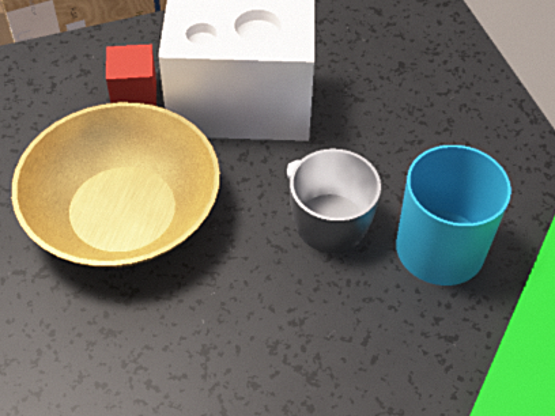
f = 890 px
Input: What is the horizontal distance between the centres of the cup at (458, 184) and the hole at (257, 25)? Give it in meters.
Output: 0.17 metres.
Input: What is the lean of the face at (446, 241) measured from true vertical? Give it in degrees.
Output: 1°.
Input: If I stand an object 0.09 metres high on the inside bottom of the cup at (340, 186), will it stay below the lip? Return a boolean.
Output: False
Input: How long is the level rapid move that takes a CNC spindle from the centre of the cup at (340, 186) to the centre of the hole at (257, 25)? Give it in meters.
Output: 0.12 metres.
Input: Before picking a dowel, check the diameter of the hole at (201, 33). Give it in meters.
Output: 0.02 metres.
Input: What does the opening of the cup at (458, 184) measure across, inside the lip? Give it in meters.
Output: 0.06 metres.
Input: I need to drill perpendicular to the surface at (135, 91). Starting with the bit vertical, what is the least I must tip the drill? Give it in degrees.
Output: 90°.
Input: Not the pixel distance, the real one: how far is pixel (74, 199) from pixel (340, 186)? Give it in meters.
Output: 0.18 metres.
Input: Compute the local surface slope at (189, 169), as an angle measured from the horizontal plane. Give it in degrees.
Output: 47°.
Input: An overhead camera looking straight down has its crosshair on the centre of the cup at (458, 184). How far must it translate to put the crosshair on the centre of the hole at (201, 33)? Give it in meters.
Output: 0.19 metres.
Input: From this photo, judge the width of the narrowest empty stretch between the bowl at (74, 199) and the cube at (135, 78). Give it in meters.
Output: 0.03 metres.
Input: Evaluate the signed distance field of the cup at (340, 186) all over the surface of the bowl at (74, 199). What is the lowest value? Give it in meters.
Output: 0.04 metres.
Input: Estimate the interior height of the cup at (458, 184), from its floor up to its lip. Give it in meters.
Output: 0.06 metres.
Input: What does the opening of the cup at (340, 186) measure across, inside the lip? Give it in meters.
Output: 0.05 metres.
